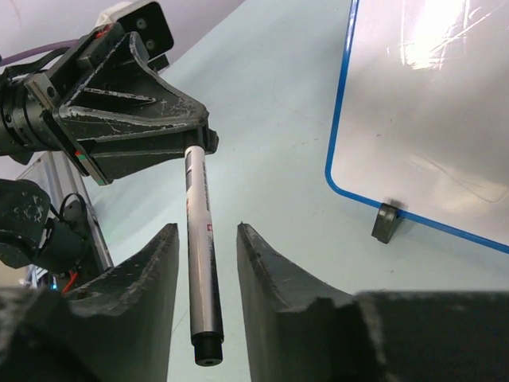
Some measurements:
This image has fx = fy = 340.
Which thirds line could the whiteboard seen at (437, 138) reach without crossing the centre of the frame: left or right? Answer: Right
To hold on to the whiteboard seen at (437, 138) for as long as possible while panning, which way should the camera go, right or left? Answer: Right
